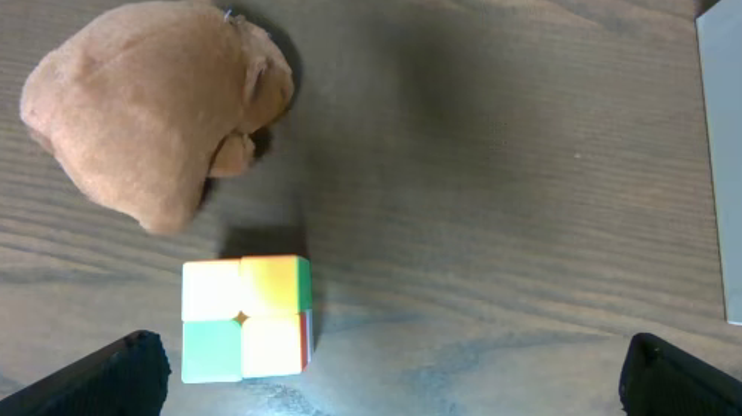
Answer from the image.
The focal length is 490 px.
Question: Splitting the photo into two halves along a vertical line through the gripper, is the brown plush toy found in the left or right part?
Answer: left

Question: Would turning the camera right swing it away from or toward the brown plush toy?
Answer: away from

